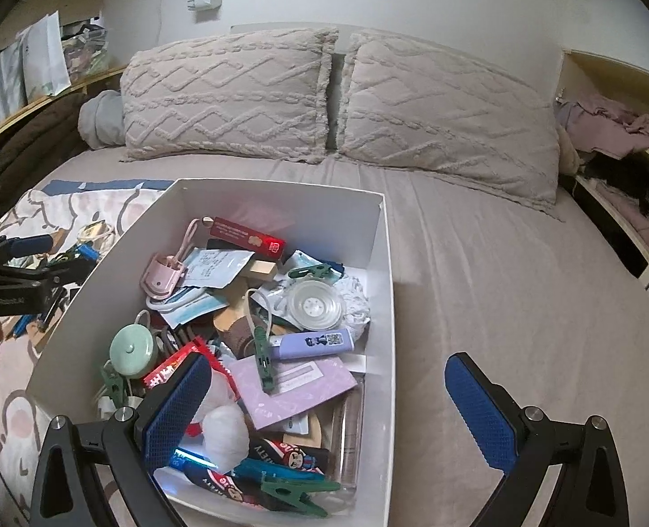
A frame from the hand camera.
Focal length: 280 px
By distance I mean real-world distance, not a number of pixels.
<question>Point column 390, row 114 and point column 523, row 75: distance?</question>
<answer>61.2 cm</answer>
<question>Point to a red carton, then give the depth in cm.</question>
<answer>column 247, row 238, 29.7 cm</answer>
